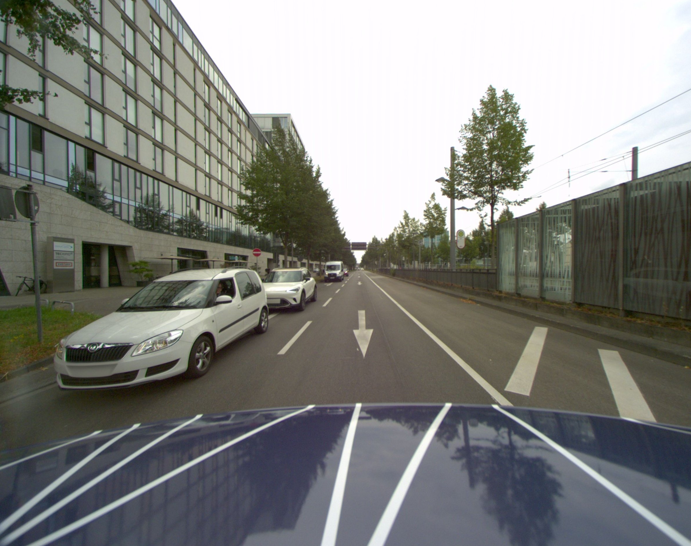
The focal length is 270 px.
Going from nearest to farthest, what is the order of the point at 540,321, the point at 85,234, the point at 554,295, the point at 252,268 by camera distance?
the point at 540,321 < the point at 554,295 < the point at 85,234 < the point at 252,268

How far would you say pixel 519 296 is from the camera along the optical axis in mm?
8560

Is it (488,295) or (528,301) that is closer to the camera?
(528,301)

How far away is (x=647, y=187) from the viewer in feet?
15.2

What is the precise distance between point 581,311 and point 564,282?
85 centimetres

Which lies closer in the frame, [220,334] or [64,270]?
[220,334]

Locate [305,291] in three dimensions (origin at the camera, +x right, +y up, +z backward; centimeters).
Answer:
(-151, -73, -1050)

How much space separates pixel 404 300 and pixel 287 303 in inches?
234

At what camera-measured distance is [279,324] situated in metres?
8.30

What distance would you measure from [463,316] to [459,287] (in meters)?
5.79

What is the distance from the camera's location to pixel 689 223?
4.05m

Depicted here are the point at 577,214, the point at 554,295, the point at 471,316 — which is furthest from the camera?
the point at 471,316

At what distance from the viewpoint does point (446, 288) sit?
15.4m

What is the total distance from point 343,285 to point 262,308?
1844 cm

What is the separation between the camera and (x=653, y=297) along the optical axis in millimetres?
4576

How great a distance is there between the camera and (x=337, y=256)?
71.5m

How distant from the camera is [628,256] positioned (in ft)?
16.3

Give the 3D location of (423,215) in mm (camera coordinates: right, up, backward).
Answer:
(6180, 4539, -20497)

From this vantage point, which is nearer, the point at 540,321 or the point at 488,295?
the point at 540,321

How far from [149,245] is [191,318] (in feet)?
85.0

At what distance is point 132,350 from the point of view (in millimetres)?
3374

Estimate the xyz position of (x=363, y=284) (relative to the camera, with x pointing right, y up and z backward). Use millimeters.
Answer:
(1778, -1106, -24755)

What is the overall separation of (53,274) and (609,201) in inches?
1027
